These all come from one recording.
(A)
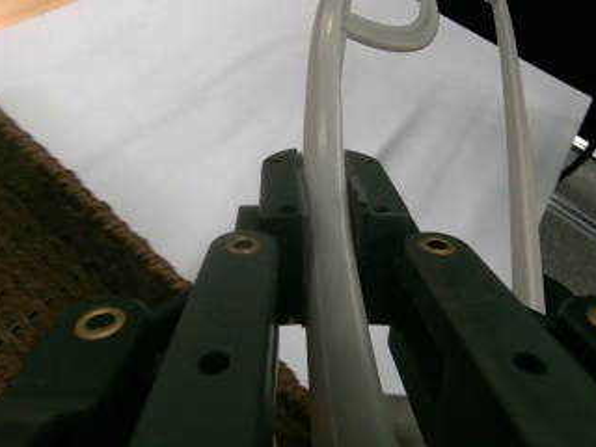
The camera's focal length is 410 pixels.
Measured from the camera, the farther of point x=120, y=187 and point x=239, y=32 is point x=239, y=32.
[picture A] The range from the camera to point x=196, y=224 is 30.4 cm.
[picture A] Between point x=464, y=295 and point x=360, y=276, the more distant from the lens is point x=360, y=276.
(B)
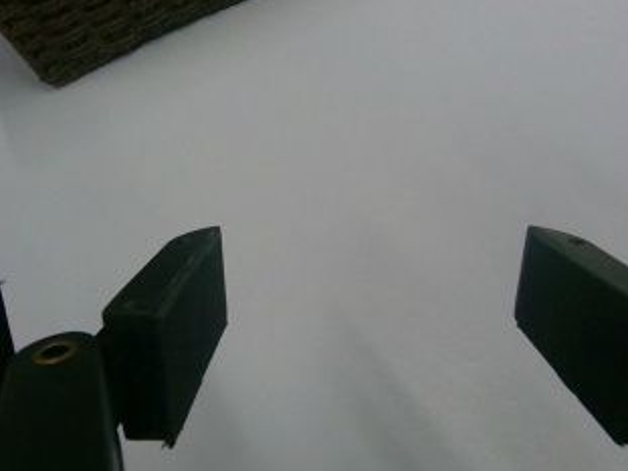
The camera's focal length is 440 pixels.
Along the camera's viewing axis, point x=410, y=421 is 17.5 cm out.
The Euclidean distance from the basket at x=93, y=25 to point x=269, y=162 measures 17.3 cm.
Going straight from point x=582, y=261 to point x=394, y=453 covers 12.2 cm.
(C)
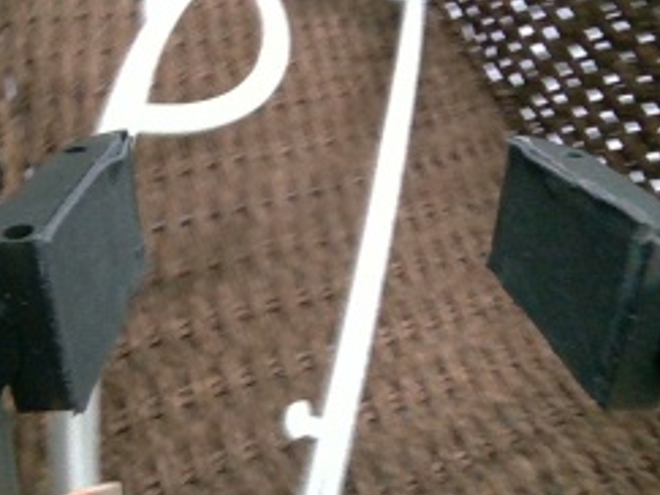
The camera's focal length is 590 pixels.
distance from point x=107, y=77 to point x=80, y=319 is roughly 21.9 cm
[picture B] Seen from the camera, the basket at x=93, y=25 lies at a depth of 31.0 cm.
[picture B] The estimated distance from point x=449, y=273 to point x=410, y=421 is 6.9 cm.
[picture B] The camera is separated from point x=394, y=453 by 17.0 cm.
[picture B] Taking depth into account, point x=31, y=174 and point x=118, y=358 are 26.7 cm apart.
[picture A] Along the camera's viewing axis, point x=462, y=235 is 35.7 cm out.
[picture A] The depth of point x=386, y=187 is 9.9 cm.
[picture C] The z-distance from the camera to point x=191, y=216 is 24.7 cm.
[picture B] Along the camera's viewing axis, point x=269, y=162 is 25.8 cm out.
